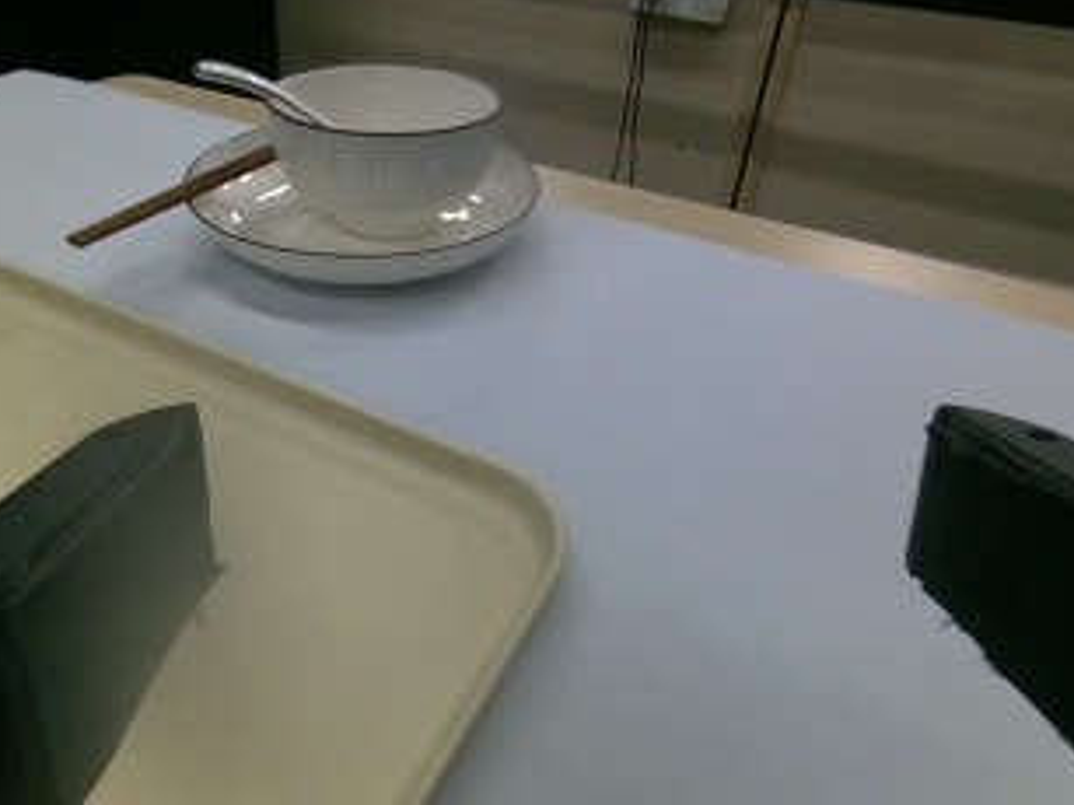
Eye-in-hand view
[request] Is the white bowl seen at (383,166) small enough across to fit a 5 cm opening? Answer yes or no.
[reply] No
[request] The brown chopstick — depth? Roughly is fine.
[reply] About 37 cm from the camera.
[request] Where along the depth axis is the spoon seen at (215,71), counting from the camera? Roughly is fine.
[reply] It's roughly 35 cm from the lens.
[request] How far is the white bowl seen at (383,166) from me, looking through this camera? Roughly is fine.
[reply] It's about 34 cm away.
